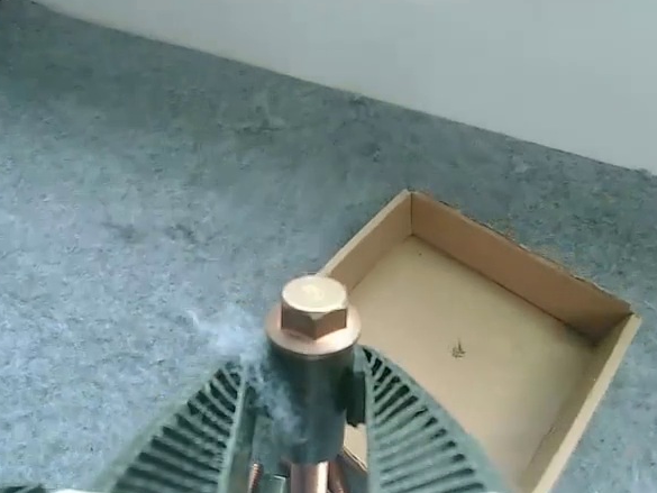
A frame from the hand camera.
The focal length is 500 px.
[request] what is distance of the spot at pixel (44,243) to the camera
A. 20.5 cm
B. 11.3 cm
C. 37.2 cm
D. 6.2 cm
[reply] C.
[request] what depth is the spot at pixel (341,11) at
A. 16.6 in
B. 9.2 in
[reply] A.
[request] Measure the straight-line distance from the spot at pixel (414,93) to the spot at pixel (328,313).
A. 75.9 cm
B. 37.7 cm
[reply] B.
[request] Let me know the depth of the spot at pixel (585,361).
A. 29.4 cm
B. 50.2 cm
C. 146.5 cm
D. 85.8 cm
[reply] A.
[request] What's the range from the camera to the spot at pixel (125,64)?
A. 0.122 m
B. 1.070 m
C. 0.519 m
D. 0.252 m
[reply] C.
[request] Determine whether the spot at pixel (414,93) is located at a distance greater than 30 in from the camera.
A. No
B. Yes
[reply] A.
